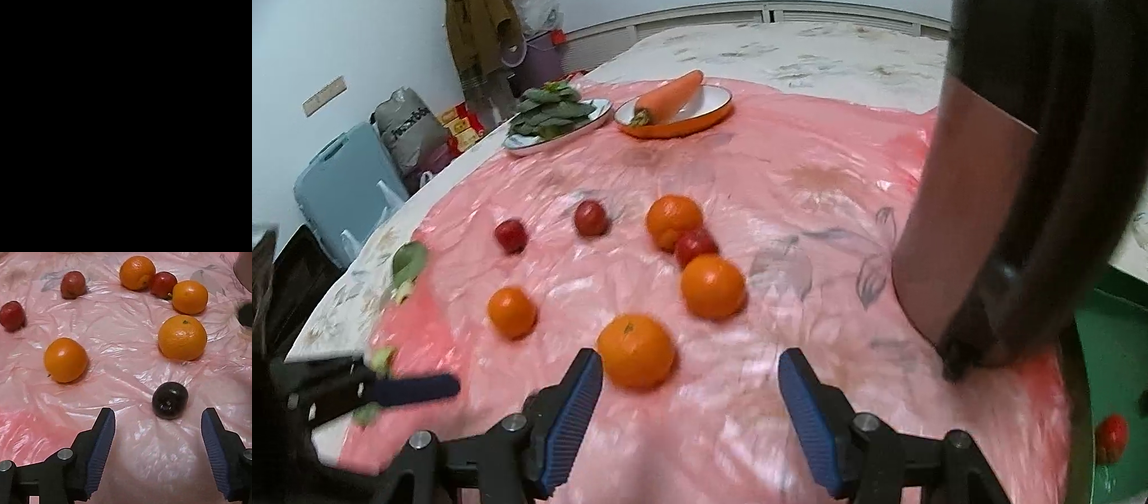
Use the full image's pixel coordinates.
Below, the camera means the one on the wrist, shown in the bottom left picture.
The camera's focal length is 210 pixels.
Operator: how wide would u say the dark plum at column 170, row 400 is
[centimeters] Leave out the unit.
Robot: 2.6
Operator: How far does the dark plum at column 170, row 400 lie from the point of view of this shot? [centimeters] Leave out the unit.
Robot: 14.9
